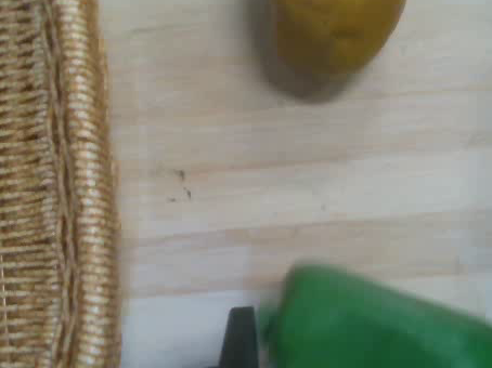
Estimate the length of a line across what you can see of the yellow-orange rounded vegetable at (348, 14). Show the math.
True size ≈ 4.4 cm
Edge pixels: (274, 14), (401, 14)
Size in the image = 401 − 274 = 127 px
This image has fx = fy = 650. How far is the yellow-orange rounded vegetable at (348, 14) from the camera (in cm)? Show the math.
Distance from the camera = focal length × true size ÷ size in the image = 650 × 4.4 ÷ 127 = 22.5 cm
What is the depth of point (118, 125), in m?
0.28
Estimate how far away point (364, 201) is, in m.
0.27
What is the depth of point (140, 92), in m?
0.28
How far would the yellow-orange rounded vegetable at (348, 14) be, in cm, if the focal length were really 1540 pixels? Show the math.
Distance from the camera = focal length × true size ÷ size in the image = 1540 × 4.4 ÷ 127 = 53.4 cm
